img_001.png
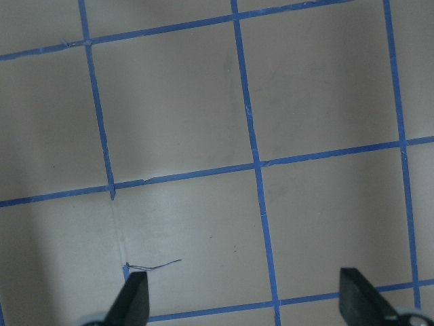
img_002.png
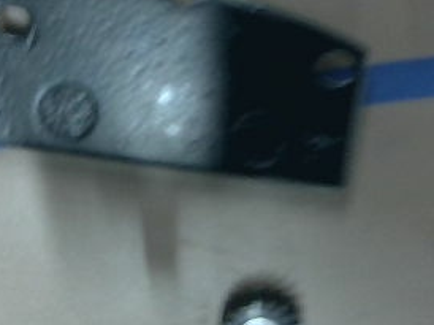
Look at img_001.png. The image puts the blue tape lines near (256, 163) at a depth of 51.8 cm.
